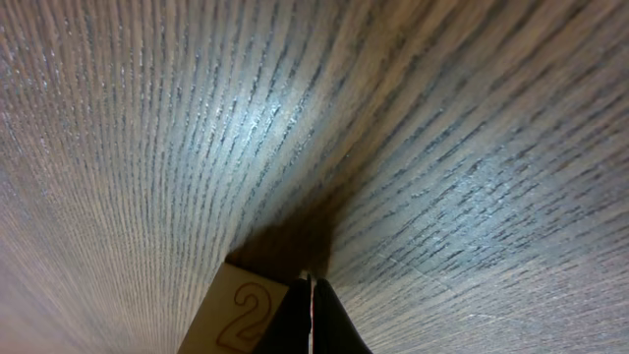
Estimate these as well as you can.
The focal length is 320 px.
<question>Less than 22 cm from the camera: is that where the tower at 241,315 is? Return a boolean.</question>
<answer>true</answer>
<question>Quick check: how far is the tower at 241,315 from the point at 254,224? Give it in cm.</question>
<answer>2.9 cm</answer>
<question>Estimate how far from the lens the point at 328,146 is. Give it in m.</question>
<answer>0.062 m</answer>
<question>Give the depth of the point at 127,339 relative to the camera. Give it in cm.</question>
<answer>23.1 cm</answer>
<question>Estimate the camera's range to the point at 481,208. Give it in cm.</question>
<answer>6.3 cm</answer>
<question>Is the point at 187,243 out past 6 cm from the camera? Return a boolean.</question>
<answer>true</answer>
